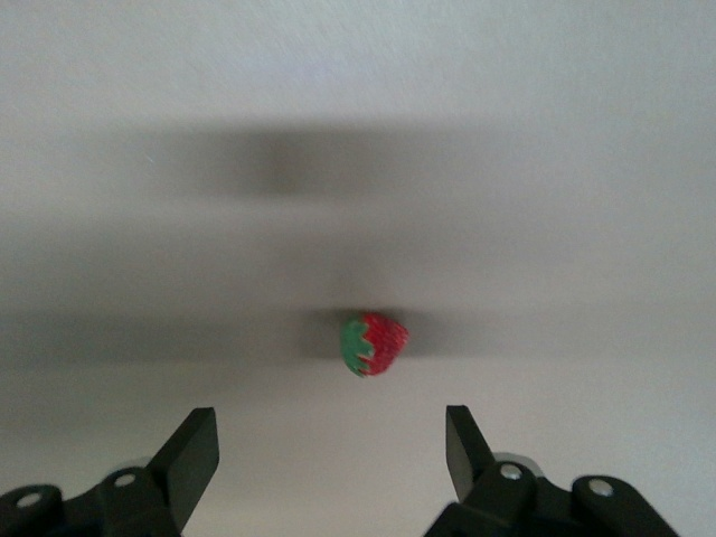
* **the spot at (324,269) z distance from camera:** 8.5 in
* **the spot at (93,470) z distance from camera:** 10.3 in
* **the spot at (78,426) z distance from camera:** 9.8 in
